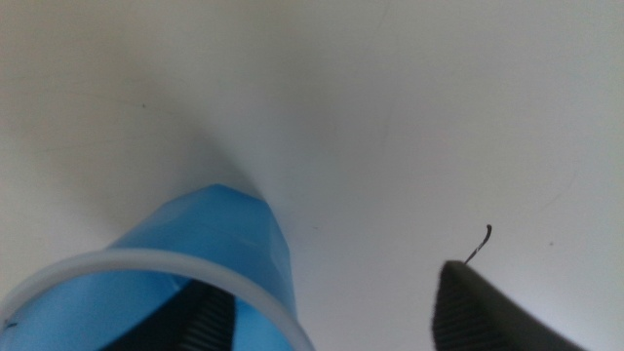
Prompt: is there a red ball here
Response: no

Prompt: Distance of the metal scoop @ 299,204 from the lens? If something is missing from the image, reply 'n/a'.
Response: n/a

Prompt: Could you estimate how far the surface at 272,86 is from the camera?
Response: That's 14.1cm.

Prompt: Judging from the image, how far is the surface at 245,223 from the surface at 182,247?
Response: Roughly 2.2cm.

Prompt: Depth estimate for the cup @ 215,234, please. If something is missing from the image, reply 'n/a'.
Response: Its depth is about 13.1cm.

